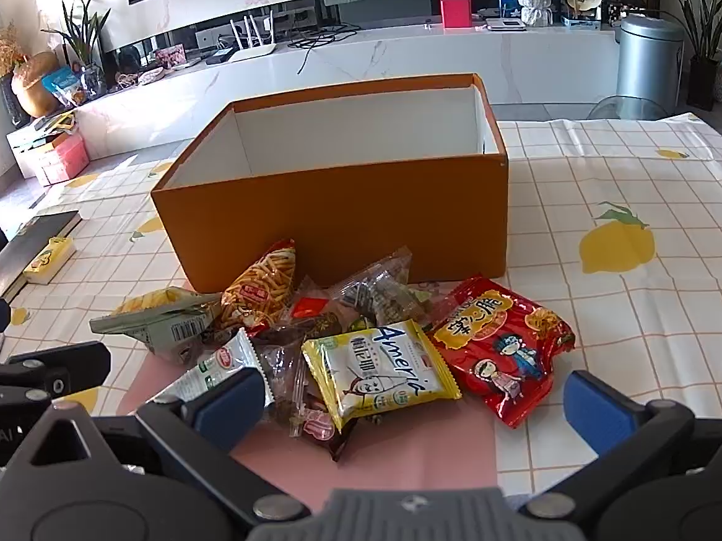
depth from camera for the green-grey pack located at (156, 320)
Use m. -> ~0.295 metres
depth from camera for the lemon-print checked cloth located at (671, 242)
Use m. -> ~0.408 metres
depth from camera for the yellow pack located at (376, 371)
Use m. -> ~0.287 metres
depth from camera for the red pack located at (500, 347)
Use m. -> ~0.305 metres
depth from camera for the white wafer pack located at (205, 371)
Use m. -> ~0.292 metres
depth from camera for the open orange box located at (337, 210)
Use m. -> ~0.351 metres
